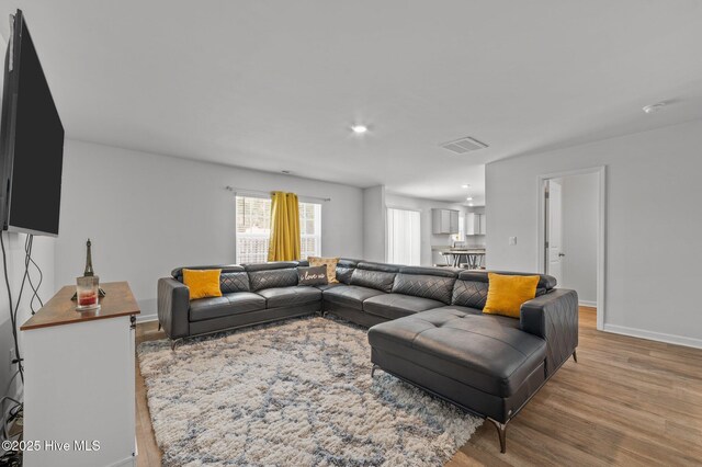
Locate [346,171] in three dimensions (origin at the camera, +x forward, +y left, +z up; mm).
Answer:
(5469, 93, 1162)

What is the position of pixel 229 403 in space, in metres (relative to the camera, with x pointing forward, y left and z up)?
(2.08, 0.86, -1.21)

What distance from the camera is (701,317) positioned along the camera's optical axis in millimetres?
3123

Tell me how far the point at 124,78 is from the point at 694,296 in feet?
19.3

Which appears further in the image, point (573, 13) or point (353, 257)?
point (353, 257)

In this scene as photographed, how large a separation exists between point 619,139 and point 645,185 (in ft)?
2.09

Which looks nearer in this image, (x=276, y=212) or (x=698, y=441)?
(x=698, y=441)

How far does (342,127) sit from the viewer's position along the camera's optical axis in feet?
10.8

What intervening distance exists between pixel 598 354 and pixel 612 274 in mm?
1274

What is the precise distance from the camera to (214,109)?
2816 mm

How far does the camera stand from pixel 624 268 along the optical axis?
3.59m

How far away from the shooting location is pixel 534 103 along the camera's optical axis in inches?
106

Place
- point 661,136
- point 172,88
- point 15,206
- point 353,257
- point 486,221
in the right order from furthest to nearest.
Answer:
point 353,257, point 486,221, point 661,136, point 172,88, point 15,206

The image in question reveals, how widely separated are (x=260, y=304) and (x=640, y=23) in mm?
4062

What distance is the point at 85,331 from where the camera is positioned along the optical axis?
4.47ft

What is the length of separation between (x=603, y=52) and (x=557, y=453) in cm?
250

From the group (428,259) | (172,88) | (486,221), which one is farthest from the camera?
(428,259)

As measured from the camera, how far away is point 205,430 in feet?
5.89

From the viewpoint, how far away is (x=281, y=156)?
14.5 ft

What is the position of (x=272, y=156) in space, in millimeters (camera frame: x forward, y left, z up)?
(4410, 1186, 1169)

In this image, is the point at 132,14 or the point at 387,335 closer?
the point at 132,14

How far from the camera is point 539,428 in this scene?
1.83m

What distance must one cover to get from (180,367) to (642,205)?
532cm
